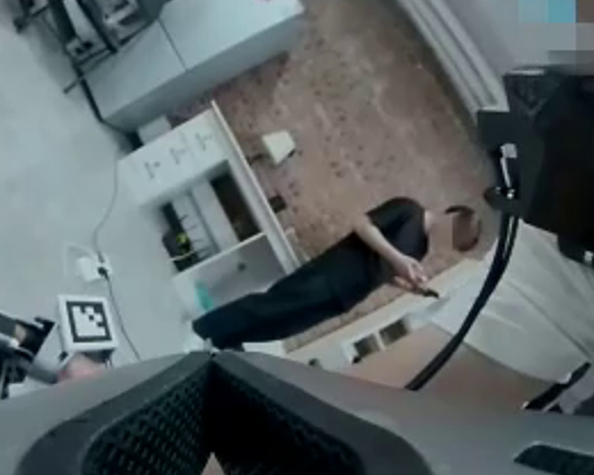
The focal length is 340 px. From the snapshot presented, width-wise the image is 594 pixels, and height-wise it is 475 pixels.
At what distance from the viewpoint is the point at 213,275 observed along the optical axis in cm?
212.8

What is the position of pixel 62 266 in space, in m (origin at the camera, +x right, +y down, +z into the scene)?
(-0.729, 0.112, 0.932)

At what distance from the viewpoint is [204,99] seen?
7.762 ft

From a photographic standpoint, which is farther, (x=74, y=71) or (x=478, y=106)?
(x=478, y=106)

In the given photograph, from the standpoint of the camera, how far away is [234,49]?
1858mm

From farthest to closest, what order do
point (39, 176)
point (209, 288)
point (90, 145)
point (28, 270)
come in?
point (209, 288), point (90, 145), point (39, 176), point (28, 270)

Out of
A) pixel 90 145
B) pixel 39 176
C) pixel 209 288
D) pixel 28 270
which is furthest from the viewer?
pixel 209 288

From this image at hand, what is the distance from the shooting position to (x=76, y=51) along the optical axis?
1635mm

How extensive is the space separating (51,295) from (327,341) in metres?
1.963

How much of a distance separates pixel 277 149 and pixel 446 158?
127.3cm

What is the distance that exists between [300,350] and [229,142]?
1536 millimetres

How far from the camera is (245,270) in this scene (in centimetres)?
235.2

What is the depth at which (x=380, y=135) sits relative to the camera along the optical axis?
250.3cm

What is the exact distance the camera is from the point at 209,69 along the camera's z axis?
1.951m

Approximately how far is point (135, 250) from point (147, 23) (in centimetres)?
132.7

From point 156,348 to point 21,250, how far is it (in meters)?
0.732

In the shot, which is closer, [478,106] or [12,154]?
[12,154]

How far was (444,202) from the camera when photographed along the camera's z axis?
101.01 inches

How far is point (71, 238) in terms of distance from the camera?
3.438 ft

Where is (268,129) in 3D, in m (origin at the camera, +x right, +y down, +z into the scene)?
(-0.187, -0.784, 2.432)

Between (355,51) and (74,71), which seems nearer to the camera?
(74,71)

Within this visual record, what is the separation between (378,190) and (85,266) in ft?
6.633

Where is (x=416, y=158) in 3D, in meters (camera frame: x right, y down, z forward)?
(0.890, -0.554, 2.533)
